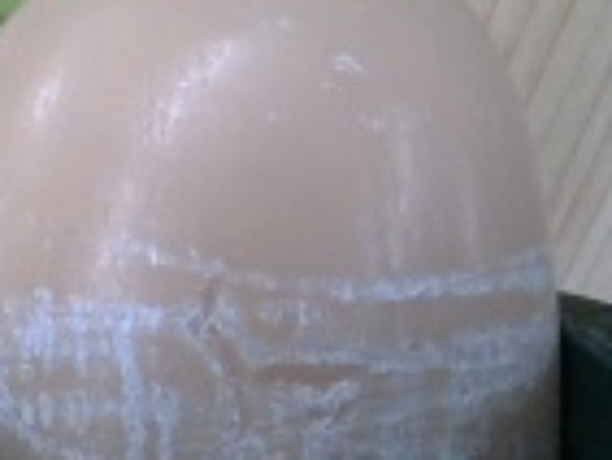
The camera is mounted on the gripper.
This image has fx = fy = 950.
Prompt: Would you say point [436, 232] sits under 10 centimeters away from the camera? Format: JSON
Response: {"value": true}

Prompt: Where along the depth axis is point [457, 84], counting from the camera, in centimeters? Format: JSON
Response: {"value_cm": 7.6}

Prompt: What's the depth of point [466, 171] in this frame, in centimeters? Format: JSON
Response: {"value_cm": 7.4}

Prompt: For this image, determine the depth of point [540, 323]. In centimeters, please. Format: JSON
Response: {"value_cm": 7.8}

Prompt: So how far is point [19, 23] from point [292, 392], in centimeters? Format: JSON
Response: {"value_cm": 3.7}

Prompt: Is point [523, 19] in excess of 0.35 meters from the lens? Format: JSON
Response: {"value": false}

